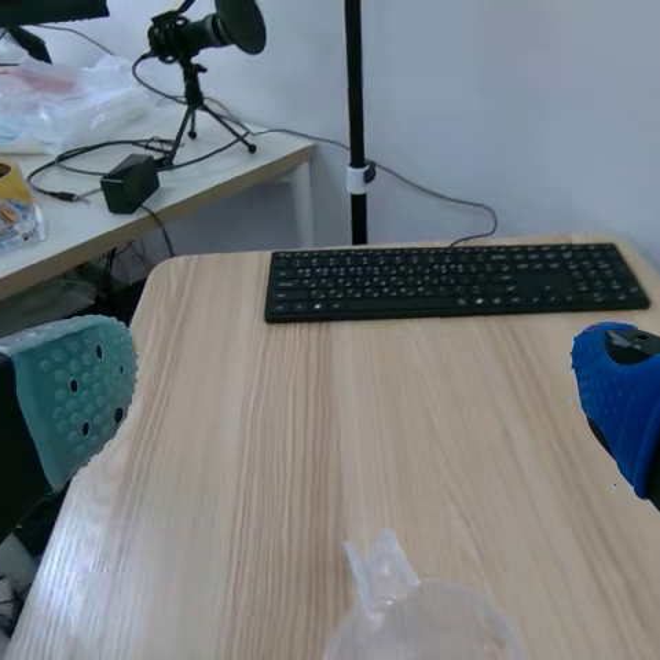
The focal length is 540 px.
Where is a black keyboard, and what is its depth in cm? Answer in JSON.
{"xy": [451, 279], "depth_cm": 59.9}
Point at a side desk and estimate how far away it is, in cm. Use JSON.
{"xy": [238, 168], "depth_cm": 84.6}
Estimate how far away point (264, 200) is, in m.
0.984
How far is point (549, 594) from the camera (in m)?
0.344
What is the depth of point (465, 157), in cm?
78.5
